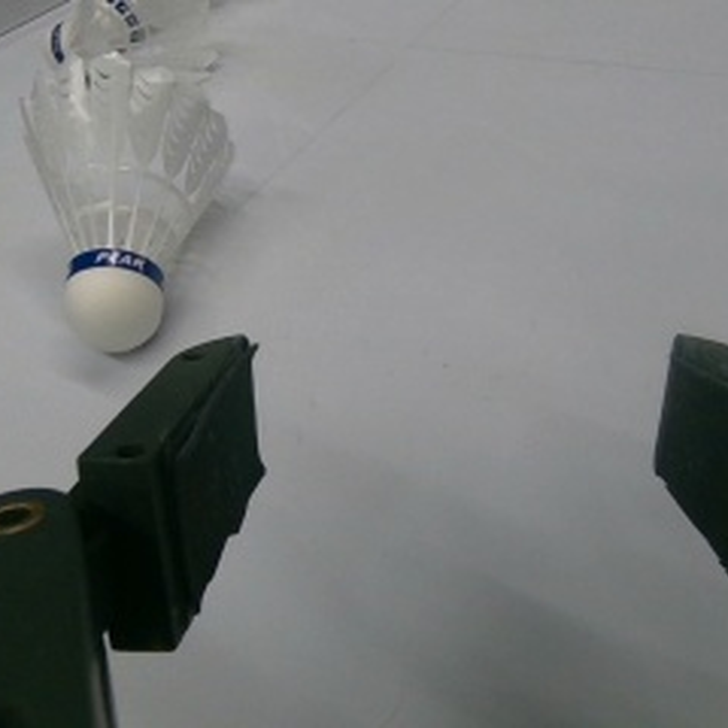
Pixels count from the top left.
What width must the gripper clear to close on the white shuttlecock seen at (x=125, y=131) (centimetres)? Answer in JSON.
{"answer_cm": 4.8}
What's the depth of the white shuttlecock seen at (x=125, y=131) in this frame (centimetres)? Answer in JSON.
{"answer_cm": 18.4}
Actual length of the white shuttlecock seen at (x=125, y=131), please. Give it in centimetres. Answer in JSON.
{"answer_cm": 6.9}
